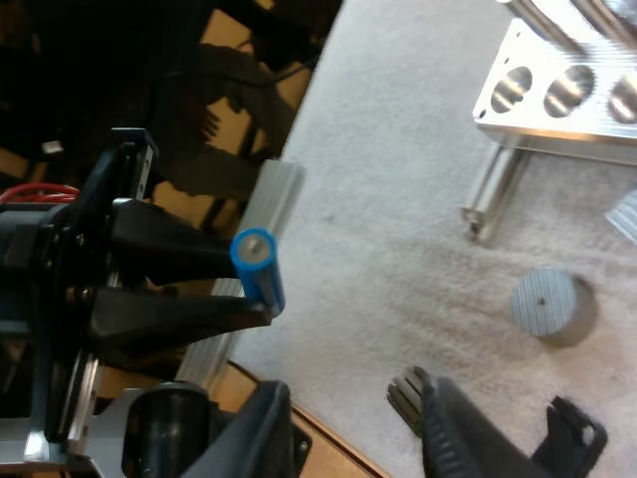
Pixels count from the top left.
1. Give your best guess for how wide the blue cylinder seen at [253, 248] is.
Roughly 0.017 m
